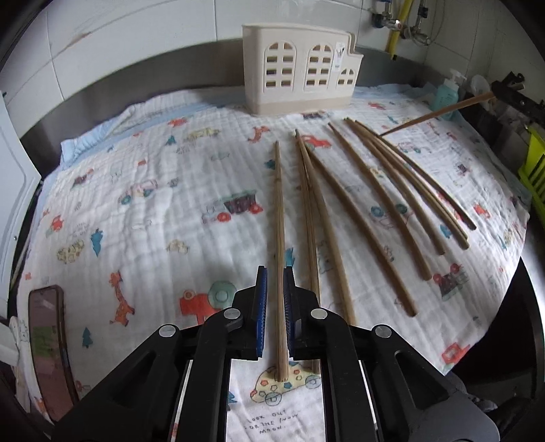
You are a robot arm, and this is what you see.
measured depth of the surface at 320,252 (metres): 0.164
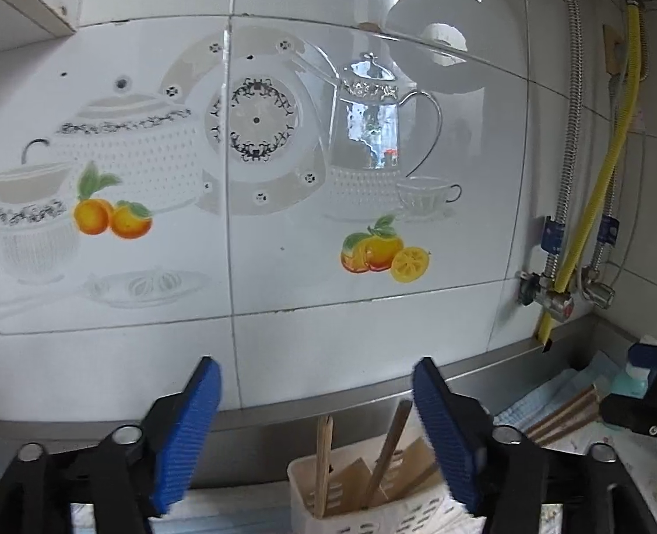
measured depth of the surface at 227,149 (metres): 0.257
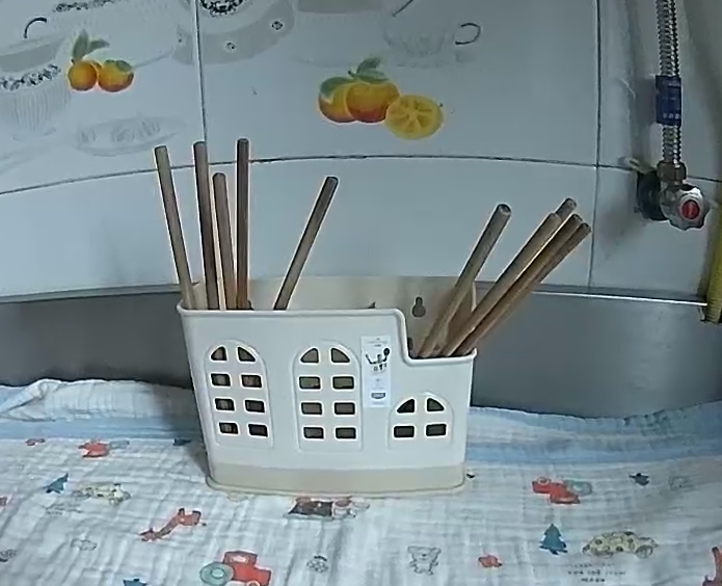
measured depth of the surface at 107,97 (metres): 0.527
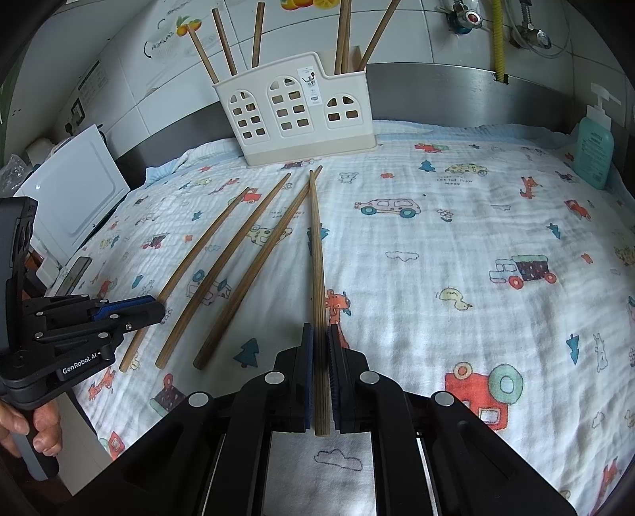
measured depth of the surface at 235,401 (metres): 0.062
